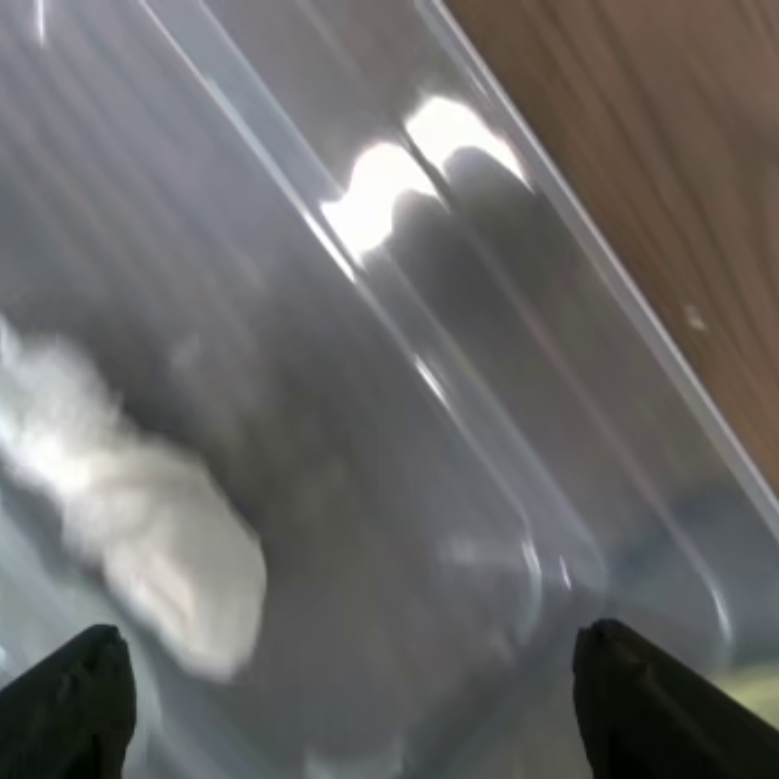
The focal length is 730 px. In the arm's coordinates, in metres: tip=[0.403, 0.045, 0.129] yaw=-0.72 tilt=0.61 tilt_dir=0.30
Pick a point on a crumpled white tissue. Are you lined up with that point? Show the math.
Crumpled white tissue: at (130, 504)
Where the gripper would land if lowered vertically: (217, 554)
Gap right in the image ~ -0.022 m
Gap up in the image ~ 0.013 m
Image right, in the arm's axes = (cos(yaw), sin(yaw)) = (cos(-0.72), sin(-0.72)) = (0.752, -0.659)
Image up, in the arm's axes = (-sin(yaw), cos(yaw)) = (0.659, 0.752)
Move = gap right * image right + gap up * image up = -0.022 * (0.752, -0.659) + 0.013 * (0.659, 0.752) = (-0.008, 0.024) m
Target = tip + move = (0.403, 0.045) + (-0.008, 0.024) = (0.395, 0.069) m
Distance to move = sqrt((-0.008)**2 + 0.024**2) = 0.025 m
Lined up (within 0.02 m)? 0.025 >= 0.02, so no
